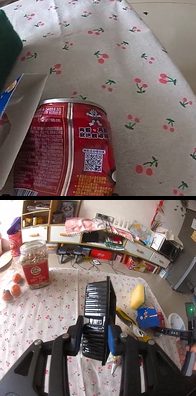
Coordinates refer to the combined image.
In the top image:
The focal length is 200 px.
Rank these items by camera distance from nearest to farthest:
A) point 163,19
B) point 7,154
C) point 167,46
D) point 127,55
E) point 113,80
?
1. point 7,154
2. point 113,80
3. point 127,55
4. point 167,46
5. point 163,19

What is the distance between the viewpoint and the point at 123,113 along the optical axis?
0.16 metres

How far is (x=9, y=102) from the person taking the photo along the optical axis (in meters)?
0.11

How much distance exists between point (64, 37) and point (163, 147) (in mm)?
150

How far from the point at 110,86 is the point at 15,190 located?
0.384 ft

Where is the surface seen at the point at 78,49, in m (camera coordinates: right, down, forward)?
(-0.019, -0.051, 0.201)

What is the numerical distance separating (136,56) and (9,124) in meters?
0.14

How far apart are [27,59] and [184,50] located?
593 mm

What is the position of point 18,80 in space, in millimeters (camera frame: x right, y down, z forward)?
(-52, -13, 124)

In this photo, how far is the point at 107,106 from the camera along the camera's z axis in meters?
0.16

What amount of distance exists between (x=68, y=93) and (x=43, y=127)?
6.7cm

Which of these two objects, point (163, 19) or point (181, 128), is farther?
point (163, 19)

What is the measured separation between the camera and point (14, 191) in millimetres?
93

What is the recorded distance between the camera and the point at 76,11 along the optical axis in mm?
239

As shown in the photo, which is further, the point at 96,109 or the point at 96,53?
the point at 96,53

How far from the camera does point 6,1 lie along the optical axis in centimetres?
90.0

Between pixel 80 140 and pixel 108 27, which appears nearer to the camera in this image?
pixel 80 140

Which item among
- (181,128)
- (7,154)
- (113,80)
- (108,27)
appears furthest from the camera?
(108,27)

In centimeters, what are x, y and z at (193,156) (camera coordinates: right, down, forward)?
(8.0, 4.3, 14.4)

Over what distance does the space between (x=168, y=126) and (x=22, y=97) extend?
0.12 meters

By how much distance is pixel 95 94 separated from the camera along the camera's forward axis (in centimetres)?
17.1

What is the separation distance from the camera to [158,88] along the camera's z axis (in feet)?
0.58

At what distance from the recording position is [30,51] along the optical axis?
0.21m
